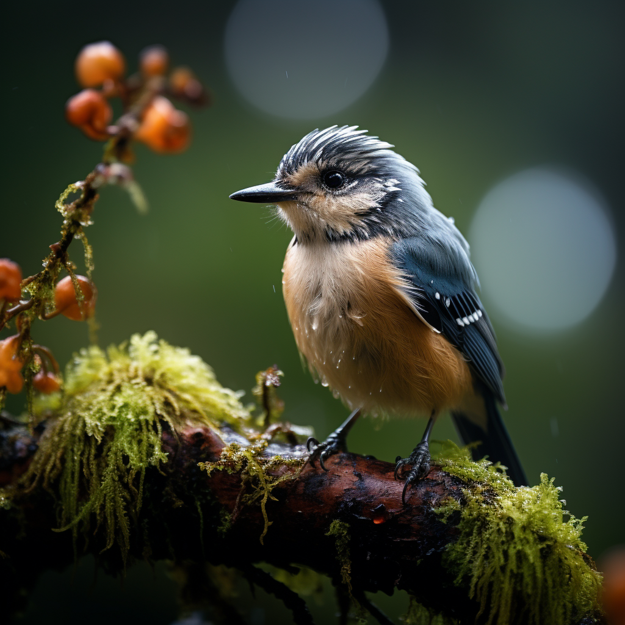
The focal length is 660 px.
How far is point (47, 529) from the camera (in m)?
0.16
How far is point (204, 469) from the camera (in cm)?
15.9
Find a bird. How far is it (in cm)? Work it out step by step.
Pixel: (386, 297)
Edge pixels: (307, 135), (520, 485)
Apparent size = sqrt((520 - 307)^2 + (485 - 135)^2) = 410 px
Actual size ≈ 11.3 cm
Distance from the camera = focal length * actual size / apparent size = 660 * 11.3 / 410 = 18.2 cm
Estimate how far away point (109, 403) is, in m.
0.17
